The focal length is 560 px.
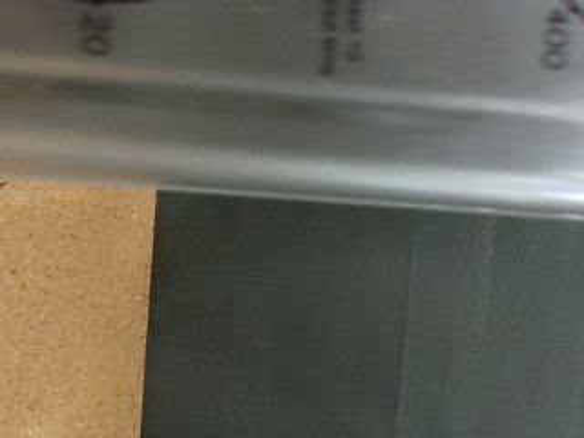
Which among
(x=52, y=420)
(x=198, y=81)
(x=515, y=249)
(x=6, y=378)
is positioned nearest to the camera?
(x=198, y=81)

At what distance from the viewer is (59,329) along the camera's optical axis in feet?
0.949

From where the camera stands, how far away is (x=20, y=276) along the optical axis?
0.250m

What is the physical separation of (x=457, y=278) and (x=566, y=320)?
78mm

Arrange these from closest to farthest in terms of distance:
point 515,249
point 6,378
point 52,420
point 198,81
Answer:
point 198,81 < point 6,378 < point 52,420 < point 515,249

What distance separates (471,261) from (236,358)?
0.186m

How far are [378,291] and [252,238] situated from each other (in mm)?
100

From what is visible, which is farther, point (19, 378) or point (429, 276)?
point (429, 276)

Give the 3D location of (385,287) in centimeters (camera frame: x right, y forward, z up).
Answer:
(6.1, 40.1, -5.1)

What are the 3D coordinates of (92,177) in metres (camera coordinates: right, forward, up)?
(-0.023, 0.061, 0.004)

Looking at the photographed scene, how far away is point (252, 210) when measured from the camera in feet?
1.346

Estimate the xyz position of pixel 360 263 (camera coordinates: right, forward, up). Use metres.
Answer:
(0.043, 0.403, -0.034)

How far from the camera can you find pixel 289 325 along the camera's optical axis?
41.2cm

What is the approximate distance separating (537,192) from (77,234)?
0.919 feet

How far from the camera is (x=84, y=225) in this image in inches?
12.06

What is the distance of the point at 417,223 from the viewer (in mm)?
397

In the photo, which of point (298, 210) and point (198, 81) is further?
point (298, 210)

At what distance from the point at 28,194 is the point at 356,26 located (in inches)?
9.11

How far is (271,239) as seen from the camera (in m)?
0.410

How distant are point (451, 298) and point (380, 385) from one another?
3.23 inches

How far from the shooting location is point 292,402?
41.7 centimetres

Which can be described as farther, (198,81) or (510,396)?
(510,396)

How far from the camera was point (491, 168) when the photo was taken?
2.33 inches
